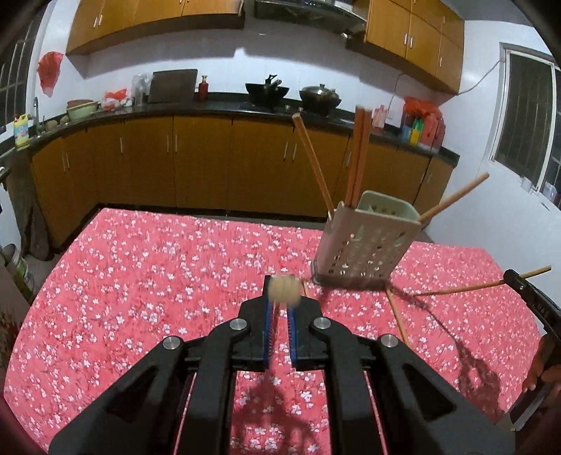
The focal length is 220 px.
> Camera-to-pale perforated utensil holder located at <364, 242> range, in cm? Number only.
27.7
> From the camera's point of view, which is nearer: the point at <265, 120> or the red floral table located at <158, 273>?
red floral table located at <158, 273>
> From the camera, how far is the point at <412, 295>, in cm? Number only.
33.2
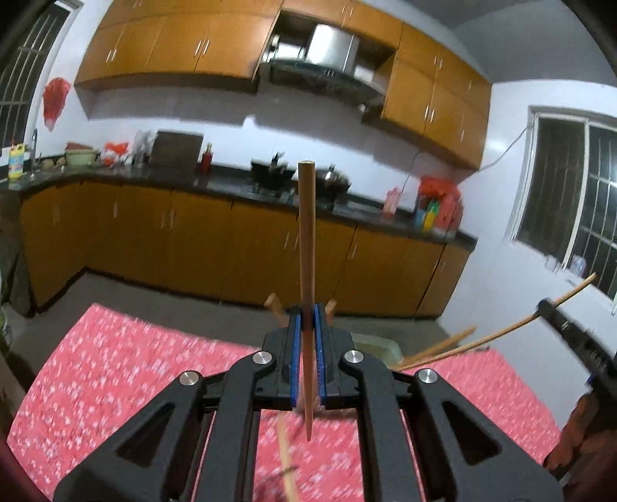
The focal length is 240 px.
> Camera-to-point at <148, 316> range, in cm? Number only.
116.5
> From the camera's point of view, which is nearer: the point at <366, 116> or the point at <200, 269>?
point at <200, 269>
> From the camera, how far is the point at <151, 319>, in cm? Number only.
114.8
